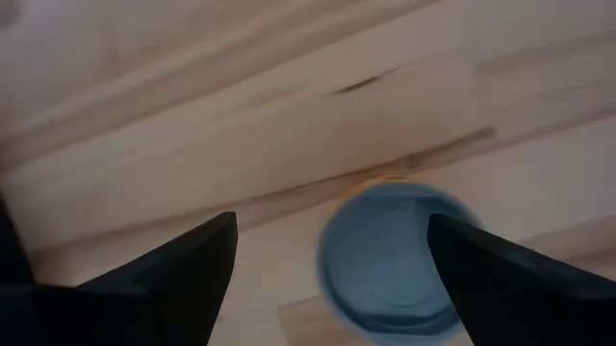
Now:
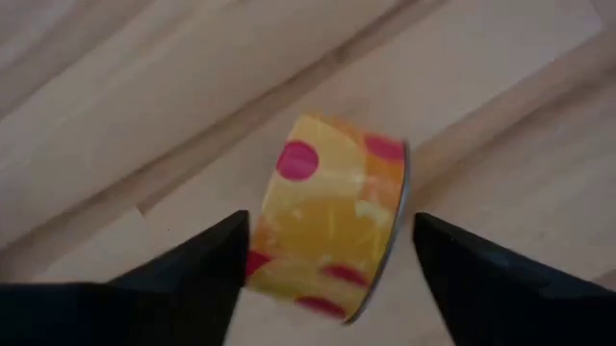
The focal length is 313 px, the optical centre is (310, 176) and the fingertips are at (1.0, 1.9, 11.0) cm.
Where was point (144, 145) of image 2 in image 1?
[222, 190]
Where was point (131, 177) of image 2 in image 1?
[202, 212]
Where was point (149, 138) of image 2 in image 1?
[228, 186]
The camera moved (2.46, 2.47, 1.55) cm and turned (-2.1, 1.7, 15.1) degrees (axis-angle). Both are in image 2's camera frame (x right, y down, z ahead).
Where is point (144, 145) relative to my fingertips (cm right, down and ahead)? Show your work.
Same point in image 1: (222, 190)
Lens distortion: small
Corrected for the turn = (222, 190) rotated by (2.1, -1.7, -15.1) degrees = (217, 203)
Shift in x = 217 − 144 = 73 px
Pixels from centre = 217 − 310 = -93 px
Depth = (focal length × move right − pixels from centre × move ahead) / shift = (313 × 2.46 − (-93) × 1.55) / 73 = (769.98 − (-144.15)) / 73 = 914.13 / 73 = 12.5 cm
Right of the camera = (x − centre x) × depth / focal length = (144 − 310) × 12.5 / 313 = -6.6 cm
Down from the camera = (y − centre y) × depth / focal length = (145 − 176) × 12.5 / 313 = -1.2 cm
Offset = (right, down, depth) − fingertips = (-6.6, -1.2, 12.5) − (1.0, 1.9, 11.0) = (-7.6, -3.1, 1.5) cm
If I closed now, would that point be between the fingertips? no
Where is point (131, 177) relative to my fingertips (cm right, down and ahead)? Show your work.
Same point in image 1: (202, 212)
Lens distortion: small
Corrected for the turn = (202, 212) rotated by (2.1, -1.7, -15.1) degrees = (204, 229)
Shift in x = 204 − 131 = 73 px
Pixels from centre = 204 − 310 = -106 px
Depth = (focal length × move right − pixels from centre × move ahead) / shift = (313 × 2.46 − (-106) × 1.55) / 73 = (769.98 − (-164.3)) / 73 = 934.28 / 73 = 12.8 cm
Right of the camera = (x − centre x) × depth / focal length = (131 − 310) × 12.8 / 313 = -7.3 cm
Down from the camera = (y − centre y) × depth / focal length = (177 − 176) × 12.8 / 313 = 0.0 cm
Offset = (right, down, depth) − fingertips = (-7.3, 0.0, 12.8) − (1.0, 1.9, 11.0) = (-8.3, -1.9, 1.8) cm
If I closed now, would that point be between the fingertips? no
